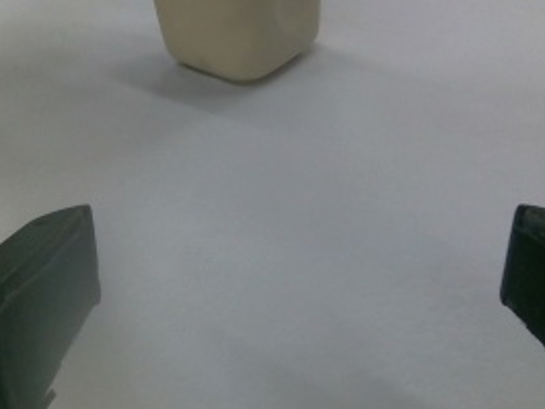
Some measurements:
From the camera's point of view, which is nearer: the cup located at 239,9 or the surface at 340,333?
The surface at 340,333.
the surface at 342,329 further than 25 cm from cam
No.
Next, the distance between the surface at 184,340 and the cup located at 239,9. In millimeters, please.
162 mm.
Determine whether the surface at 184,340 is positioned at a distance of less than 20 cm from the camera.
Yes.
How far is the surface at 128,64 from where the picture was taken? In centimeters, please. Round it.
29 cm.
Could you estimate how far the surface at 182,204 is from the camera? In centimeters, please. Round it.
19 cm.
